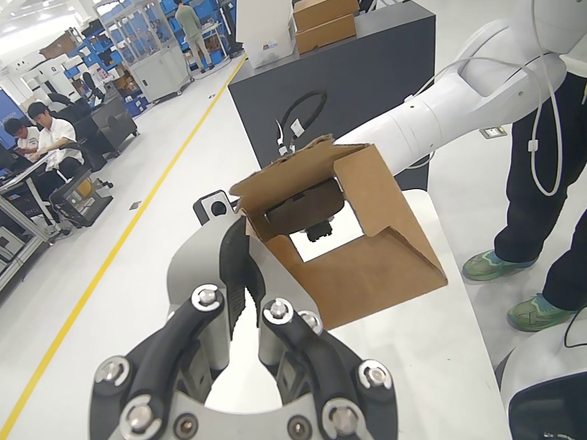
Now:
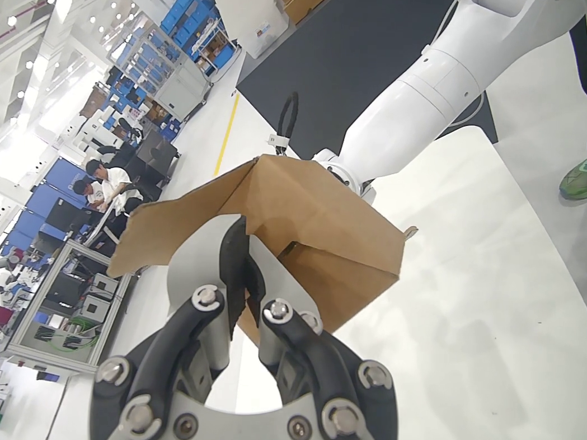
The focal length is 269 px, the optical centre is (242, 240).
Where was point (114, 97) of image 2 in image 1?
[85, 50]
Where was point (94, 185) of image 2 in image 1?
[31, 129]
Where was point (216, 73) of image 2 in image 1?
[200, 71]
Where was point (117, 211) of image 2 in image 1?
[48, 166]
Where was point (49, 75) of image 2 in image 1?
[20, 1]
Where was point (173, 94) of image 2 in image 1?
[150, 72]
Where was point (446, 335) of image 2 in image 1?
[369, 354]
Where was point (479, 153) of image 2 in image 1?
[423, 211]
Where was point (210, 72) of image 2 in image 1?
[194, 68]
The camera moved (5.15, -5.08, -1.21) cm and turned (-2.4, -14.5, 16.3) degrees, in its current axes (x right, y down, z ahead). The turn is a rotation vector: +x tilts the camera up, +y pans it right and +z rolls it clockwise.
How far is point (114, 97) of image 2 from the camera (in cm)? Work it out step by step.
Same point in image 1: (85, 50)
Lens distortion: too large to triangulate
Depth ~ 634.5 cm
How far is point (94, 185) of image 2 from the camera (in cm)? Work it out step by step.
Same point in image 1: (31, 129)
Lens distortion: too large to triangulate
Depth ~ 400.1 cm
